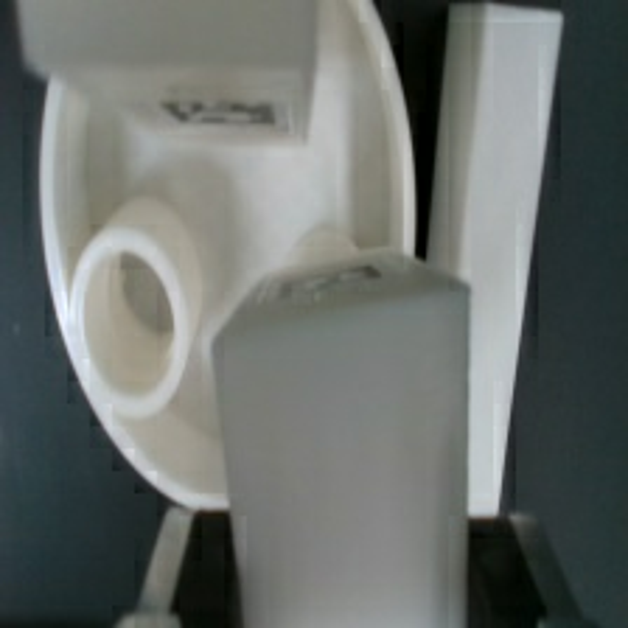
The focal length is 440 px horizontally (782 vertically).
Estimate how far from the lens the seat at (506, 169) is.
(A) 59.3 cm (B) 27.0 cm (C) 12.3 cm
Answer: C
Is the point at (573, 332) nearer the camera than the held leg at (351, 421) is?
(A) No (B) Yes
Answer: A
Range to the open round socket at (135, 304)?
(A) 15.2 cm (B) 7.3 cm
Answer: A
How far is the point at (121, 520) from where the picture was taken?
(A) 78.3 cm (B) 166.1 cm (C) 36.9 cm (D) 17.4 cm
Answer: D
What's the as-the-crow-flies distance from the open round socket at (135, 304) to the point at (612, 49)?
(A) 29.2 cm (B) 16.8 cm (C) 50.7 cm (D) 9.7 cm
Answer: B
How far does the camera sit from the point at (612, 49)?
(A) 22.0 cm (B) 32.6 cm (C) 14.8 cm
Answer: C
